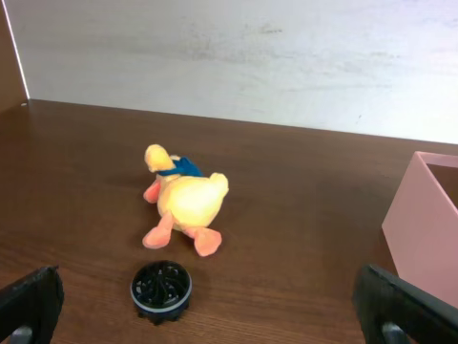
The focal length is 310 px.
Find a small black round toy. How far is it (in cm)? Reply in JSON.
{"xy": [161, 286], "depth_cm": 26.0}
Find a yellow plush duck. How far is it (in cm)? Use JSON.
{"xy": [186, 194], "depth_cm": 32.3}
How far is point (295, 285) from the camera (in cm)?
29.6
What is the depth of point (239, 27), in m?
0.53
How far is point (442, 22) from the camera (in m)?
0.47
